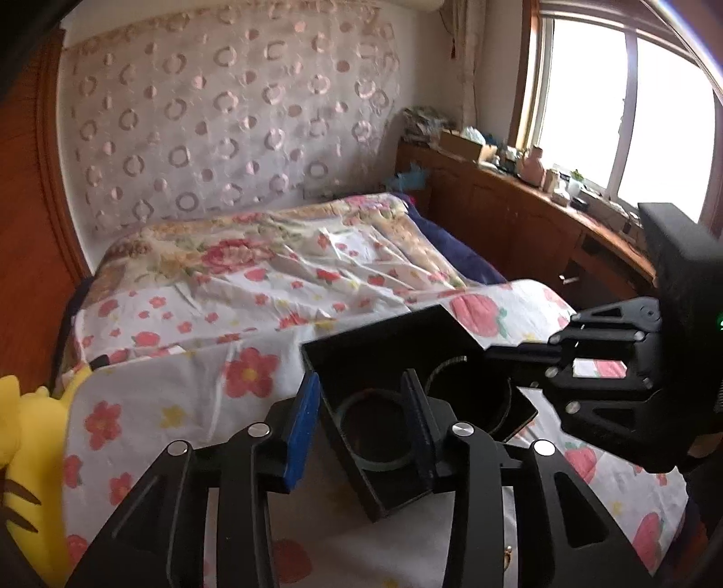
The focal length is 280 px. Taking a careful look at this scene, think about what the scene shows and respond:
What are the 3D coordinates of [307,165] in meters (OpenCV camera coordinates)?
(-0.378, -0.995, 1.739)

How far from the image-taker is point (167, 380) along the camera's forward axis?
0.211 metres

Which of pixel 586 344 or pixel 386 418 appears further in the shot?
pixel 386 418

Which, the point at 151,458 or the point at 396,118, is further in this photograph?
the point at 396,118

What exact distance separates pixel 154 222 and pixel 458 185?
202.4 cm

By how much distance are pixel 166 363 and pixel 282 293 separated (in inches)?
20.04

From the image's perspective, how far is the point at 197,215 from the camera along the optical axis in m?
1.582

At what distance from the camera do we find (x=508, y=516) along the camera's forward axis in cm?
14.4

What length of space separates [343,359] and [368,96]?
2021 millimetres

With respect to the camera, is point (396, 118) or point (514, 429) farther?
point (396, 118)

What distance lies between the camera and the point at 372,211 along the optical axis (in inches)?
46.58

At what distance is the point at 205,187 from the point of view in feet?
4.915

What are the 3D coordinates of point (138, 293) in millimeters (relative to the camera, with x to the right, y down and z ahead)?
(-669, -43, 638)

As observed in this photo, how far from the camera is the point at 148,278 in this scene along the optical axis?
70.4cm

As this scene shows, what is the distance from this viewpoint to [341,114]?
157.7 centimetres

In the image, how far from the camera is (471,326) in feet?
1.002

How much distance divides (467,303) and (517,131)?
182.2cm

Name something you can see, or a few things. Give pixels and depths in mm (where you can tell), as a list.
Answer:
- silver bangle [448, 367]
- yellow plush toy [27, 439]
- green jade bangle [375, 430]
- wooden cabinet [520, 217]: 1227 mm
- black open box [398, 348]: 231 mm
